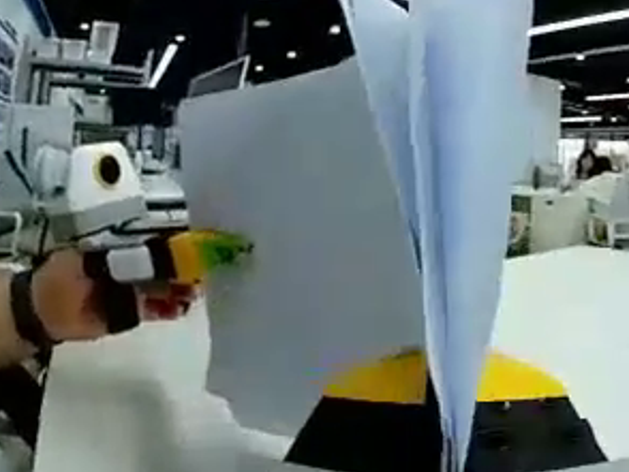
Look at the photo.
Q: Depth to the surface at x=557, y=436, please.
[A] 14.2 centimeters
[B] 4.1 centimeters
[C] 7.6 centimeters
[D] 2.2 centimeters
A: C
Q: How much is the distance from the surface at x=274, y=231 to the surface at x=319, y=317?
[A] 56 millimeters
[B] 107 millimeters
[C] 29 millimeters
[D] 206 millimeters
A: A
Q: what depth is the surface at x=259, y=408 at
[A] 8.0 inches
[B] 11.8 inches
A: B
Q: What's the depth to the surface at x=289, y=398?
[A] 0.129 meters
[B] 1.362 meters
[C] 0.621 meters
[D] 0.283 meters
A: D
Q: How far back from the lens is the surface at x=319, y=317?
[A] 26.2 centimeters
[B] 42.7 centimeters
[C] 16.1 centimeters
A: A
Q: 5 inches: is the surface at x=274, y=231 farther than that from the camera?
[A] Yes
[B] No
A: A
